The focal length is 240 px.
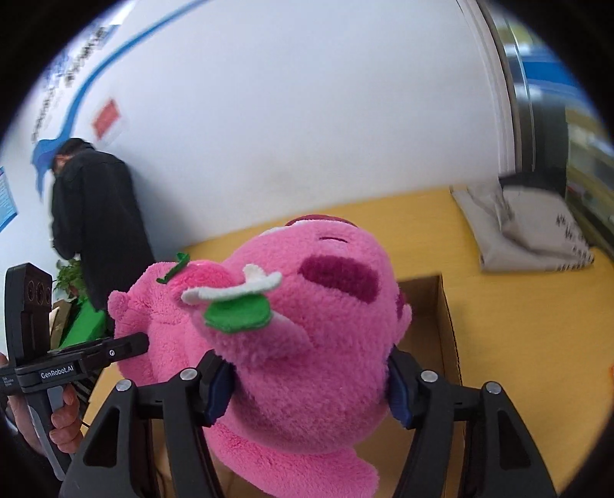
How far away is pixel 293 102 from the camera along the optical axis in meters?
0.566

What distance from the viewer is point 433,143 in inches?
22.00

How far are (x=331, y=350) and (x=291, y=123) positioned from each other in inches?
27.44

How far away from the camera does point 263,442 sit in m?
0.081

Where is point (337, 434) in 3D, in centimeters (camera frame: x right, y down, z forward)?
(1.1, 6.7, 7.5)

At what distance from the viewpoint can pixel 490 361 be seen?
22.9cm

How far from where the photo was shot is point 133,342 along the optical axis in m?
0.155

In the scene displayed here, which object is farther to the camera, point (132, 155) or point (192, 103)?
point (132, 155)

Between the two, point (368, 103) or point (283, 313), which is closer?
point (283, 313)

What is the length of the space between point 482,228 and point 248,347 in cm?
49.5

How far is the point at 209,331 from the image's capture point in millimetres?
77

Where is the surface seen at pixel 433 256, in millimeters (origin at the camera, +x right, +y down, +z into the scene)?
(249, -19, 428)

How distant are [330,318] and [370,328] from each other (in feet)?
0.053

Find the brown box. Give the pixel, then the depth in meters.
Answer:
(447, 326), 0.237 meters

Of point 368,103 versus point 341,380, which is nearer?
point 341,380

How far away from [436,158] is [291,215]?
522 mm

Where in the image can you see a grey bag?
(530,234)

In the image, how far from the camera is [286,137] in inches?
25.12

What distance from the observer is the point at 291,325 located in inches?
3.05
